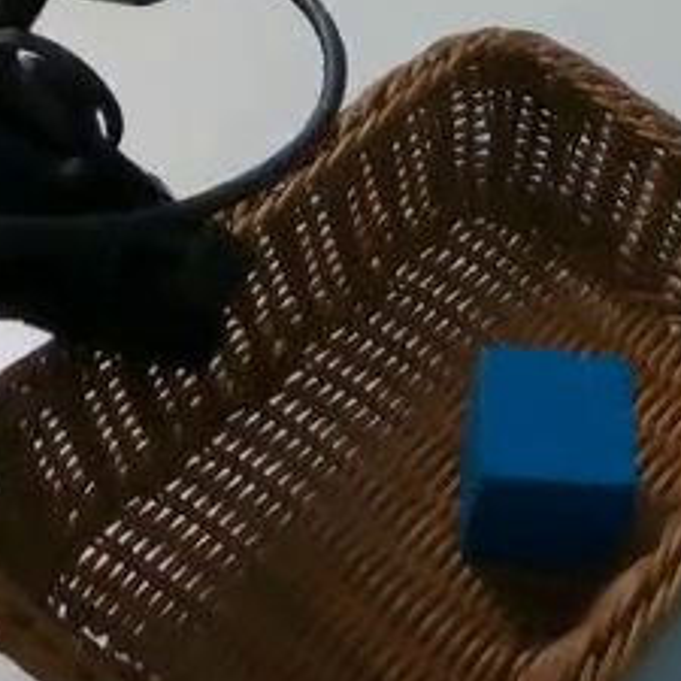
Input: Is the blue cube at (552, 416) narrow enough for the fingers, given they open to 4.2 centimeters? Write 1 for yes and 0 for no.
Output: 0
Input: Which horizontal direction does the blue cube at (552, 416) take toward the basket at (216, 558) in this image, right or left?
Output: Left
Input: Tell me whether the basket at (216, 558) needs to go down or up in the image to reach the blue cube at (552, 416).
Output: Up
